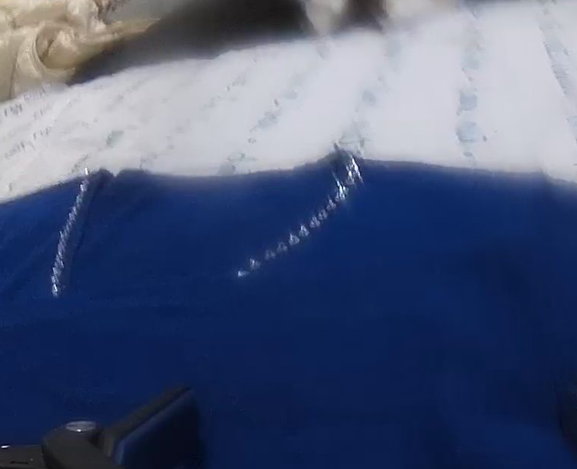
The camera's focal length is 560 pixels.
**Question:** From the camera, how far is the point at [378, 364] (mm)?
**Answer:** The point at [378, 364] sits about 161 millimeters away.

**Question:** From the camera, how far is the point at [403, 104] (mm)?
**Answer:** The point at [403, 104] sits about 341 millimeters away.

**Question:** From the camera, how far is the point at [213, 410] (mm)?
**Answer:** The point at [213, 410] sits about 163 millimeters away.

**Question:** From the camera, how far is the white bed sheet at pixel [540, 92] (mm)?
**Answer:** The white bed sheet at pixel [540, 92] sits about 318 millimeters away.

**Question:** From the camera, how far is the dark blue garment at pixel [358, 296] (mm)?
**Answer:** The dark blue garment at pixel [358, 296] sits about 191 millimeters away.

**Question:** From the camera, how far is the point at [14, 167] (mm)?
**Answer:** The point at [14, 167] sits about 429 millimeters away.

